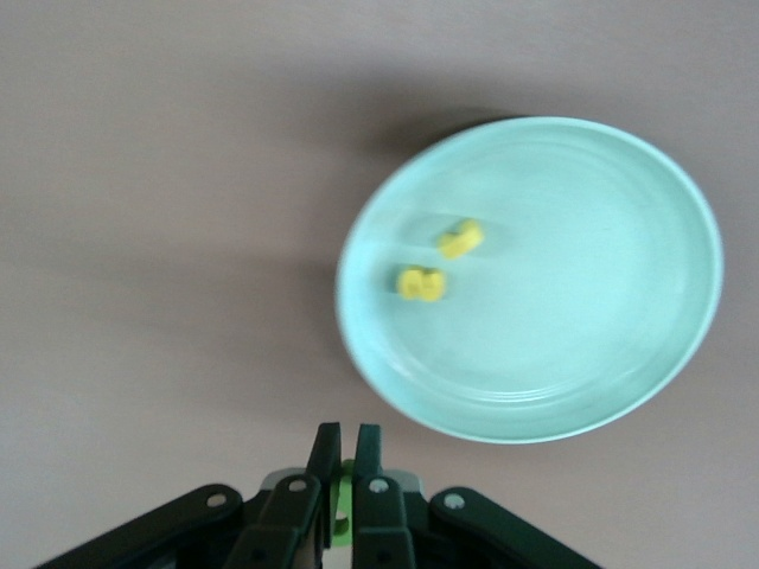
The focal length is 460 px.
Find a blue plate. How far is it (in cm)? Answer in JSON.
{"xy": [584, 301], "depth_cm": 26.7}
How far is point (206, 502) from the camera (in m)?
0.108
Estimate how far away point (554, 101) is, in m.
0.223
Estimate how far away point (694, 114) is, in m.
0.220
